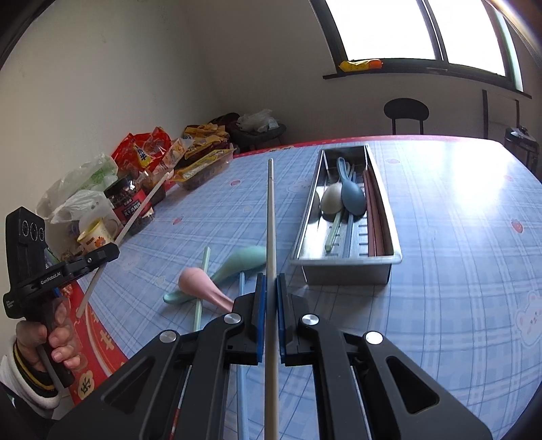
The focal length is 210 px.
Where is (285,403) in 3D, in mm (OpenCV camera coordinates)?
(12, 135, 114)

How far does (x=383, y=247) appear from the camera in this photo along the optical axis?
0.648 ft

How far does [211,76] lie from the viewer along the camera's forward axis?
1.172 m

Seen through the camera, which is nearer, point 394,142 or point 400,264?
point 400,264

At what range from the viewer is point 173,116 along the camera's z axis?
3.238 feet

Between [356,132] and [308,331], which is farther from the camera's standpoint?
[356,132]

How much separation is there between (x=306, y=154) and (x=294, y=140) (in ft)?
2.899

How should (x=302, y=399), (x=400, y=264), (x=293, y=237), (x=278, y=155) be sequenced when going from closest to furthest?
(x=302, y=399) < (x=400, y=264) < (x=293, y=237) < (x=278, y=155)

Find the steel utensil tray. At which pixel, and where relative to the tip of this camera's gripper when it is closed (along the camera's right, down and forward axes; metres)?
[346,264], offset (0.061, -0.005, 0.031)

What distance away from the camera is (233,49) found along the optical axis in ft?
3.279

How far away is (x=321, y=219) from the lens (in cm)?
27.7

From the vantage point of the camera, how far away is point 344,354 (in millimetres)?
58

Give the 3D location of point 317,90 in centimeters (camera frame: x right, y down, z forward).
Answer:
(28.5, -79.7, 102.2)

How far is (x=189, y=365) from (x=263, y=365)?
4.15 inches

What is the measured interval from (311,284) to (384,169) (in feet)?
0.868

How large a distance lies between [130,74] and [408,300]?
4.346 feet

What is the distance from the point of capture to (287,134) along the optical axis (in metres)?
1.283

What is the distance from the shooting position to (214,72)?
115.0 cm
